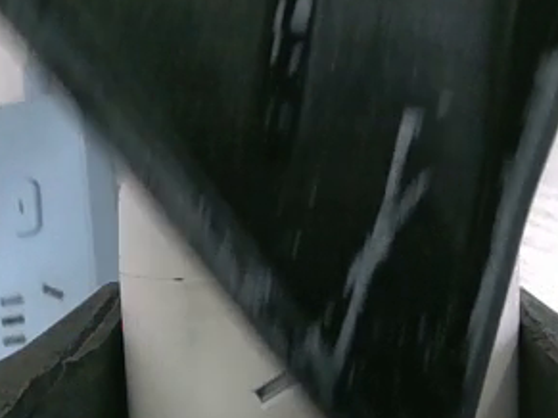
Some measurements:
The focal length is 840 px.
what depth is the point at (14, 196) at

0.272 meters.

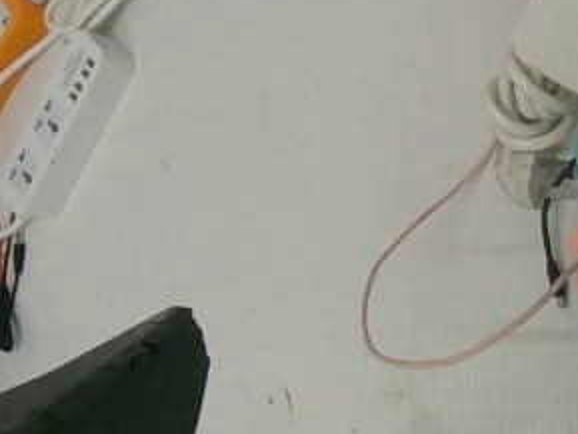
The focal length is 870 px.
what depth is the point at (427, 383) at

0.502 meters.

